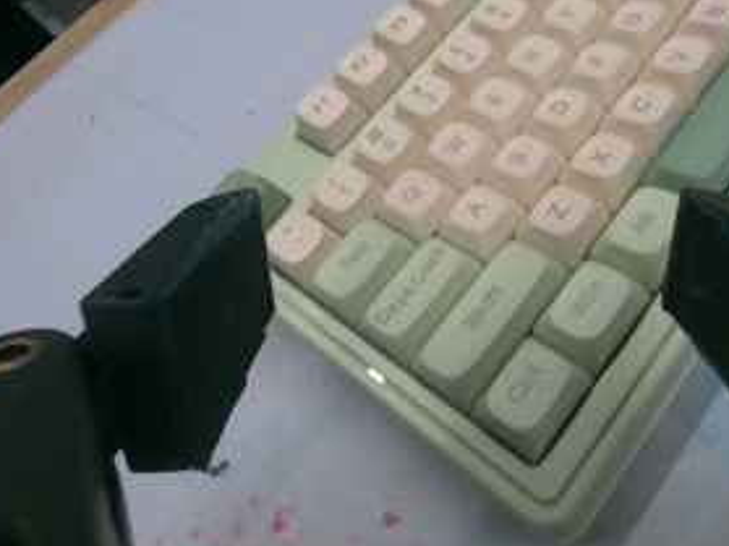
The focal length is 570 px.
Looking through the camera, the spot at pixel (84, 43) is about forty-one centimetres away.
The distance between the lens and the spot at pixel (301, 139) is nineteen centimetres.
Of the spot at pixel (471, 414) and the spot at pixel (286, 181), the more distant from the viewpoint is the spot at pixel (286, 181).
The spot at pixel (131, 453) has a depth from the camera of eight centimetres.
